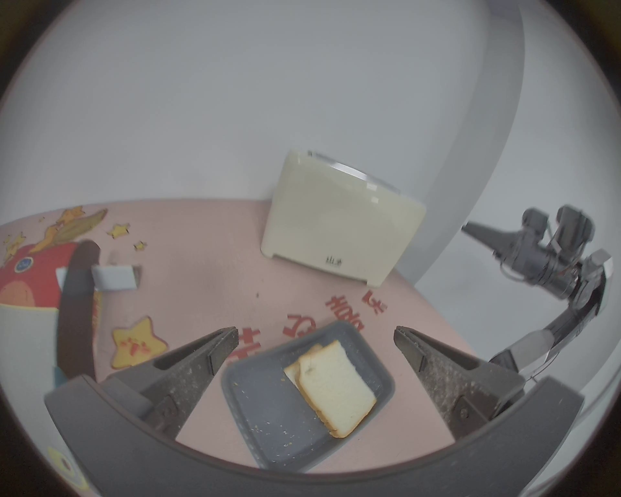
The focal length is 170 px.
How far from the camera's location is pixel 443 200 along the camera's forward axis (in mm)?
486

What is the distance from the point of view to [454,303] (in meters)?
0.492

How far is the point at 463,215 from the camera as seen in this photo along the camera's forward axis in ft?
1.604

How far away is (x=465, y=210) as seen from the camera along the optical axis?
0.489m

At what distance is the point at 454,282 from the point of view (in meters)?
0.491

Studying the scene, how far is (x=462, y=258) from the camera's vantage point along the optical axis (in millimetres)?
491

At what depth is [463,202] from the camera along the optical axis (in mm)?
488

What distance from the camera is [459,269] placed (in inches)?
19.31

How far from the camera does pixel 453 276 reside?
490 millimetres

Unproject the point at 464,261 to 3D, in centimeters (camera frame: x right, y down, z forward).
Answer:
(54.0, 5.3, 49.1)
